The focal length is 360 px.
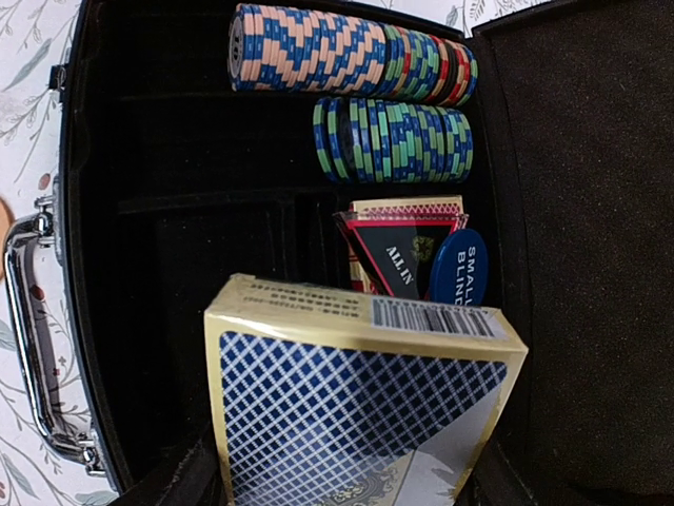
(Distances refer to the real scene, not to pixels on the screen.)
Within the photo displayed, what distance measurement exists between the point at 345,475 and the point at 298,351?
0.034 m

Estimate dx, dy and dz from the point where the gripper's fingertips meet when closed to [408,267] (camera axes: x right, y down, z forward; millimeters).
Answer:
(29, -45, 64)

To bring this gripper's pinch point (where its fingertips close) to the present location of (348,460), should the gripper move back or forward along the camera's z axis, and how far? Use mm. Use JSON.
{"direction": "back", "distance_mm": 25}

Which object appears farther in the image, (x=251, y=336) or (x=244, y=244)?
(x=244, y=244)

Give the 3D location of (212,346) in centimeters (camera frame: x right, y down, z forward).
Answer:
(-2.4, 1.8, 6.4)

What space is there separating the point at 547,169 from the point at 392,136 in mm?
93

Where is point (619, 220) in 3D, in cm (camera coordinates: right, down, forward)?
(13.8, -1.5, 13.9)

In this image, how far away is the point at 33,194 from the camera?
0.392 feet

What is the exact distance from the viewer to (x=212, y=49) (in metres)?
0.141

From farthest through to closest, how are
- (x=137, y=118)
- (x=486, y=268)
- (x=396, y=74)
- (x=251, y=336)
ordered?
(x=486, y=268), (x=396, y=74), (x=137, y=118), (x=251, y=336)

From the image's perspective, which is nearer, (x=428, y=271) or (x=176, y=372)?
(x=176, y=372)

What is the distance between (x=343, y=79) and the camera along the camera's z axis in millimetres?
145

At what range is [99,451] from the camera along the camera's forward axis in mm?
106

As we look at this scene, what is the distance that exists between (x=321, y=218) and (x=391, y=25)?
0.100m

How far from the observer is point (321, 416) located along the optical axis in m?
0.066

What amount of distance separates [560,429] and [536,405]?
0.022 m

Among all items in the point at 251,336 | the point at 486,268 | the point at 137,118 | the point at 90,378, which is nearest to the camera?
the point at 251,336

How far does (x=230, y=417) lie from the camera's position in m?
0.067

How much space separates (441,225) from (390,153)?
44 millimetres

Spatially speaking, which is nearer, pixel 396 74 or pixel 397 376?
pixel 397 376

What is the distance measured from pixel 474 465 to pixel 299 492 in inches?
1.61

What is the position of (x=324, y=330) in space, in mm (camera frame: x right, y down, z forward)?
(-2, 14, 62)

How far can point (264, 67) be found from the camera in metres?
0.128

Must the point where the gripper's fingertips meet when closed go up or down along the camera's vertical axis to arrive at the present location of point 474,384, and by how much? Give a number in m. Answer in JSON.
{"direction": "up", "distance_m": 0.027}

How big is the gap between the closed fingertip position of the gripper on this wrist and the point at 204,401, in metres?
0.078

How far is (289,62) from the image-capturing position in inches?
5.10

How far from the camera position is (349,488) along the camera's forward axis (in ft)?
0.232
